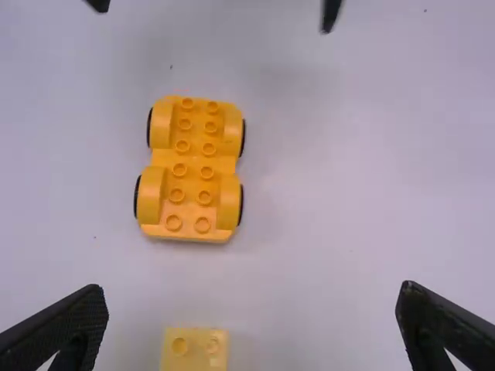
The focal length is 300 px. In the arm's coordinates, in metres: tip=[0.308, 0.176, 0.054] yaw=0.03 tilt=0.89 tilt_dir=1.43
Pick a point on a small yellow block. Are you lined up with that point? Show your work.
Small yellow block: pixel (195, 350)
Where the gripper would land, going straight down: (219, 311)
Gap right in the picture ~ -0.014 m
Gap up in the picture ~ -0.018 m
Picture right, in the arm's axes = (cos(yaw), sin(yaw)) = (cos(0.03), sin(0.03)) = (1.000, 0.030)
Picture up, in the arm's axes = (-sin(yaw), cos(yaw)) = (-0.030, 1.000)
Move = gap right * picture right + gap up * picture up = -0.014 * (1.000, 0.030) + (-0.018) * (-0.030, 1.000) = (-0.013, -0.018) m
Goal = tip + move = (0.308, 0.176) + (-0.013, -0.018) = (0.295, 0.158) m
Length of the move = sqrt((-0.013)**2 + (-0.018)**2) = 0.022 m
Lined up (within 0.02 m)? 0.022 >= 0.02, so no
